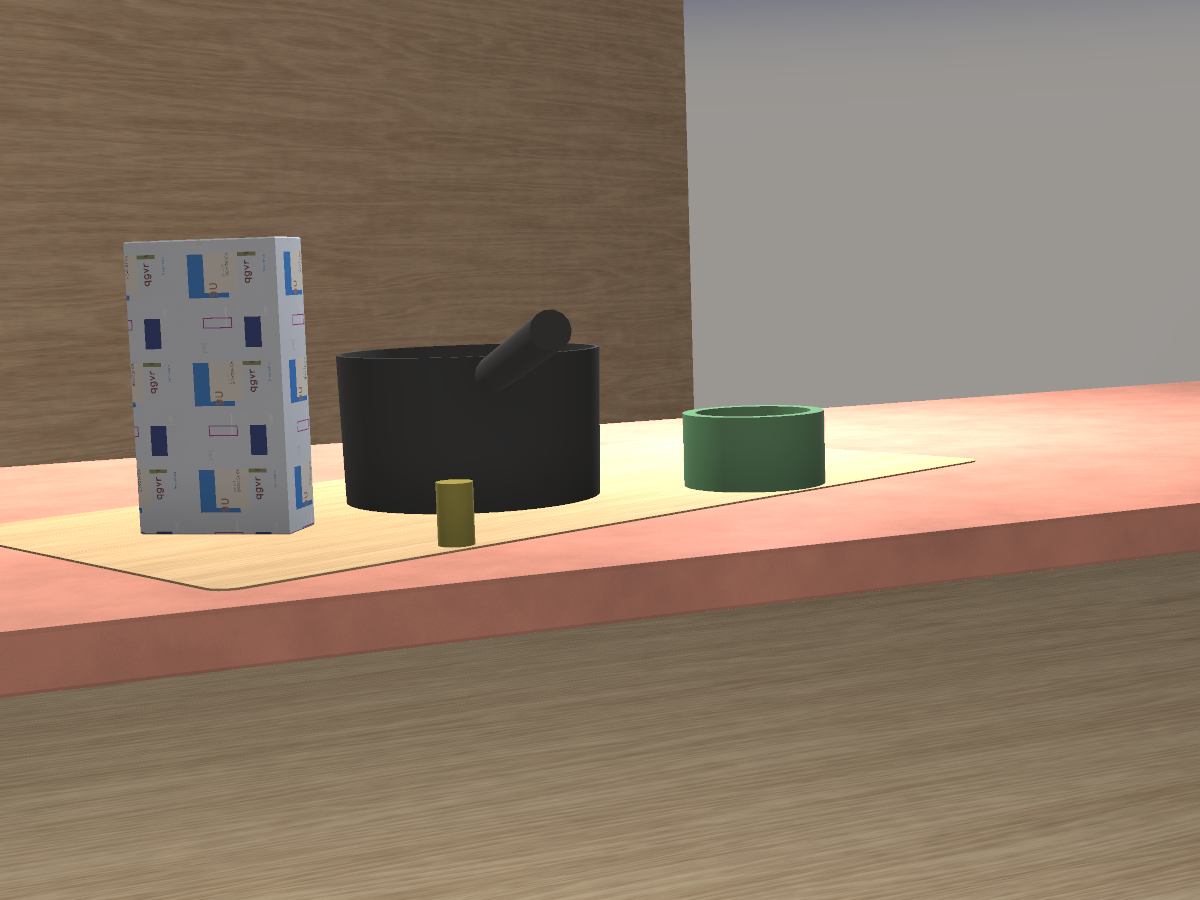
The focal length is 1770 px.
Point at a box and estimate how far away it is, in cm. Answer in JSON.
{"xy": [219, 385], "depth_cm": 100.7}
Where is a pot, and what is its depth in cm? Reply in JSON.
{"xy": [473, 421], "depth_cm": 106.4}
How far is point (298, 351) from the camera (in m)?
1.022
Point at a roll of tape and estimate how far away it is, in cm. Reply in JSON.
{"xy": [754, 448], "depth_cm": 112.3}
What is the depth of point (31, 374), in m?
4.353
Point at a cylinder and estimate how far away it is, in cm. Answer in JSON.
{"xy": [455, 513], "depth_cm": 94.1}
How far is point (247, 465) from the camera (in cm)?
100.9
